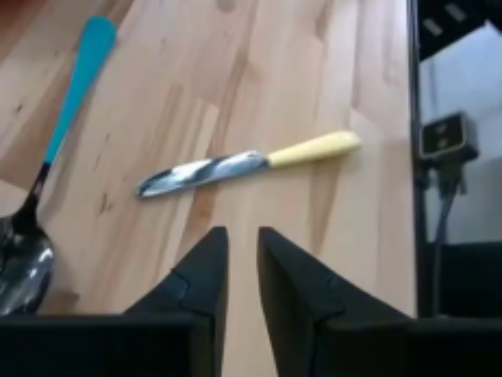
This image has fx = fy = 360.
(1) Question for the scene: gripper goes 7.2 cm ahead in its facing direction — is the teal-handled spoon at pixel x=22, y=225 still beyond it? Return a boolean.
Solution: False
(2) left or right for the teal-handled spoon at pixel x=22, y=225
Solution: Left.
